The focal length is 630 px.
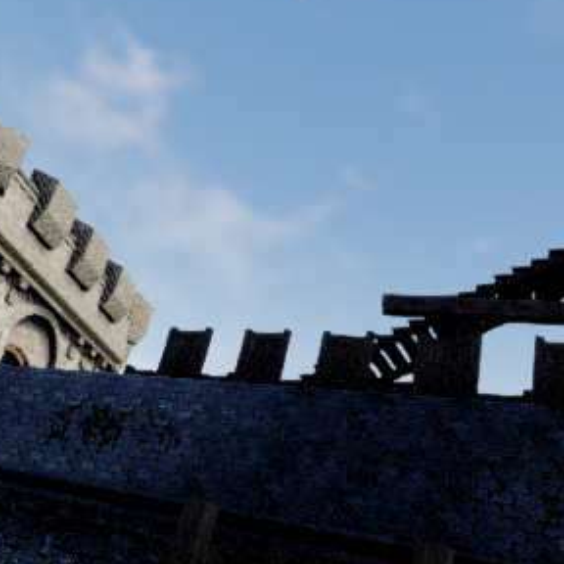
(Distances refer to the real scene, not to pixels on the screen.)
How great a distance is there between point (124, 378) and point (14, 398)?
3.17m

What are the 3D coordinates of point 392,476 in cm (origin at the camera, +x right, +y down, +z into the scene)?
(181, 327, 1052)

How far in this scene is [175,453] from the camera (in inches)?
480

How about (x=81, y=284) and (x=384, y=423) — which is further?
(x=81, y=284)

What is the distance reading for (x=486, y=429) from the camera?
1044 cm

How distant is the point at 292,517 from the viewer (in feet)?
35.1

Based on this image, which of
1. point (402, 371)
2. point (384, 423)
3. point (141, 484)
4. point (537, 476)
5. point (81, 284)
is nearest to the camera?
point (537, 476)

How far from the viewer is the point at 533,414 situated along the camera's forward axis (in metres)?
10.3

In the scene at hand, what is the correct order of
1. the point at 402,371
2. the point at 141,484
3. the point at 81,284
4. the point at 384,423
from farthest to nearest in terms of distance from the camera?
the point at 81,284 > the point at 402,371 > the point at 141,484 > the point at 384,423

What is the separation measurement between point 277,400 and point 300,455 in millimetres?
1231

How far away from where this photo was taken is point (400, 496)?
10305 millimetres

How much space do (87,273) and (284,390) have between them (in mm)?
11839

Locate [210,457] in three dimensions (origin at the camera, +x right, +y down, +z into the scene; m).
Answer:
(-1.41, 3.41, 11.88)

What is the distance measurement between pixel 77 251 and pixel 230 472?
12.3m

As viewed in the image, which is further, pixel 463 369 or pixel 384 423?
pixel 463 369

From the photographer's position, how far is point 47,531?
42.0ft

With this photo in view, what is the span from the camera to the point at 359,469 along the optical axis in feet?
35.4

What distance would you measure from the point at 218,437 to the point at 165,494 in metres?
1.49

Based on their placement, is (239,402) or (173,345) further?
(173,345)

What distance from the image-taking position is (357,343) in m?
13.3

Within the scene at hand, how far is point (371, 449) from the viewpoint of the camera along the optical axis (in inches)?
429

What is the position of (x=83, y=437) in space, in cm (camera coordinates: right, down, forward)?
(-438, 343, 1321)

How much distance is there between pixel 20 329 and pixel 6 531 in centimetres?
839
